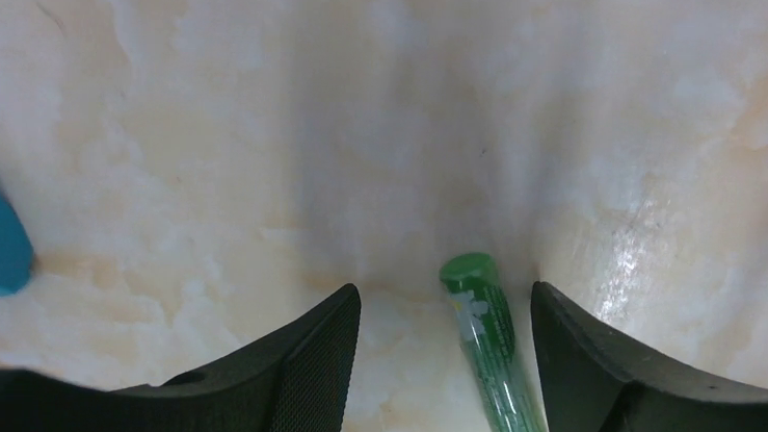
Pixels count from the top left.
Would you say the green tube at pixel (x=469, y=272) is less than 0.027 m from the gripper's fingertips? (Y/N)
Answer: Y
